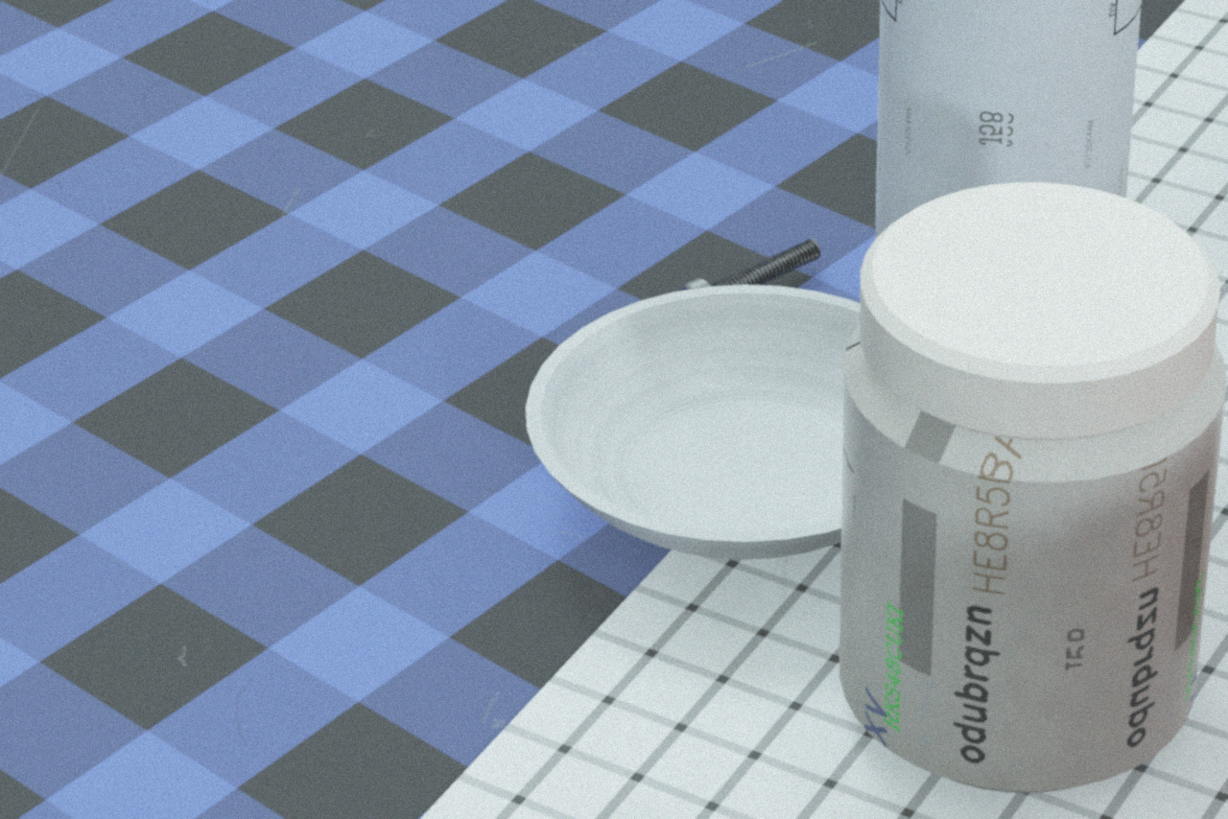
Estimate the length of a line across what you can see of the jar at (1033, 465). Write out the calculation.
Real size ≈ 10.7 cm
Endpoints: (1028, 792), (1038, 184)
Size in the image = √((1038 − 1028)² + (792 − 184)²) = 608 px
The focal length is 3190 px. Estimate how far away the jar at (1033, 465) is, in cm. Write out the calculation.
Depth = focal length × real size / size in the image = 3190 × 10.7 / 608 = 56.1 cm
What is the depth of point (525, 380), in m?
0.68
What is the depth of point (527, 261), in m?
0.72
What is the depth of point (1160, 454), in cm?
52.6
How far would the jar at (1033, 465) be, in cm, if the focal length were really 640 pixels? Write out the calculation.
Depth = focal length × real size / size in the image = 640 × 10.7 / 608 = 11.3 cm
